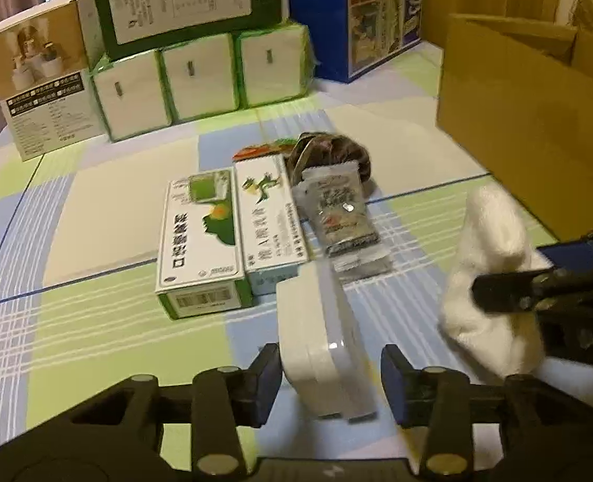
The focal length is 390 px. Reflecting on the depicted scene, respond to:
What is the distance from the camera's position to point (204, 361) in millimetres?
217

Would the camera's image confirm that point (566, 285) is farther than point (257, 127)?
No

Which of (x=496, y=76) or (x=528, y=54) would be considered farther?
(x=496, y=76)

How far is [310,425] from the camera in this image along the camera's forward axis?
0.605ft

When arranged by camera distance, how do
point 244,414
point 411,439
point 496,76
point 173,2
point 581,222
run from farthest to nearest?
point 173,2, point 496,76, point 581,222, point 411,439, point 244,414

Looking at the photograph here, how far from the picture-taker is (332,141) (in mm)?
301

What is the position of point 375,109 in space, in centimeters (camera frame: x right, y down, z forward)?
(9.0, -15.5, 43.6)

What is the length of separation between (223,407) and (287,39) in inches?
16.66

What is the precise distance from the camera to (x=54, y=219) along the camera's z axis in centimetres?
33.0

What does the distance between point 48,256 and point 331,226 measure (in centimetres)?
24.4

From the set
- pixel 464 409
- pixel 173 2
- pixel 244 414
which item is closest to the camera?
pixel 464 409

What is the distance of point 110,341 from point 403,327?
0.187m

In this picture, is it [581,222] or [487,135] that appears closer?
[581,222]

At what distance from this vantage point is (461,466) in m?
0.055

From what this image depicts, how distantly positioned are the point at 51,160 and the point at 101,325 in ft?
0.974

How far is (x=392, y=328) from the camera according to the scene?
8.84 inches

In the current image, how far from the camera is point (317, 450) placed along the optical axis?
6.84 inches

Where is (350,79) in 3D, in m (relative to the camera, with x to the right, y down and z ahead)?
(0.069, -0.218, 0.494)

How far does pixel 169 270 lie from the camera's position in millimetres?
232

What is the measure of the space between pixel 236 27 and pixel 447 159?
0.270 meters

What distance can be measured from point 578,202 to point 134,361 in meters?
0.321

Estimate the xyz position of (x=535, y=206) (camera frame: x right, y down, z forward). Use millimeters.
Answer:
(195, -30, 280)

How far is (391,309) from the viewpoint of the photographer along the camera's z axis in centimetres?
23.5
